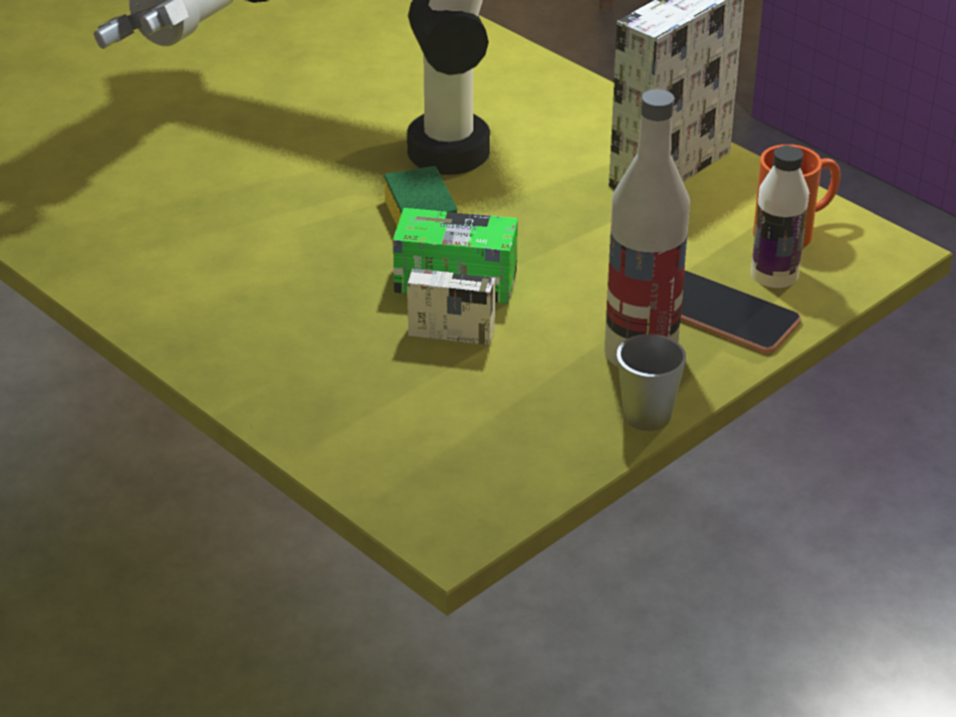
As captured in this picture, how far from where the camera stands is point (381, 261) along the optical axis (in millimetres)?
2213

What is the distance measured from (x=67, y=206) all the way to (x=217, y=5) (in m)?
0.284

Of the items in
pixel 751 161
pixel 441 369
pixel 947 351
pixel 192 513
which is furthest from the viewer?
pixel 947 351

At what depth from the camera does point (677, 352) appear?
6.474ft

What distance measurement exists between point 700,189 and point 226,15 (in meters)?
0.714

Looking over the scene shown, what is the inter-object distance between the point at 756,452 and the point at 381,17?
0.899 meters

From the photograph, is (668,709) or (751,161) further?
(668,709)

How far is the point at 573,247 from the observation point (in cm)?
223.5

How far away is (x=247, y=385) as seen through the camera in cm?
204.1

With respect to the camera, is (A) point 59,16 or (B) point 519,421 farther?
(A) point 59,16

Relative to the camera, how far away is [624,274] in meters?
1.994

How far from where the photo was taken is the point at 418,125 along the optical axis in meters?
2.368

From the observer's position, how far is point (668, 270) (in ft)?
6.517

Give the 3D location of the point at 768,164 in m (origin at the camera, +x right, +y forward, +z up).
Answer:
(0.319, 2.225, 0.213)

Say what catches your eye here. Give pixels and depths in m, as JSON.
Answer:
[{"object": "box", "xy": [456, 247], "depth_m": 2.117}, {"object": "bottle", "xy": [781, 221], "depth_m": 2.124}]

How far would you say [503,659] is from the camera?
2715 mm

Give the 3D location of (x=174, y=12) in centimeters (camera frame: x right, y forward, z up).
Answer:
(-32.5, 216.9, 37.1)

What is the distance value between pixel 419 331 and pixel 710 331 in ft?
0.994
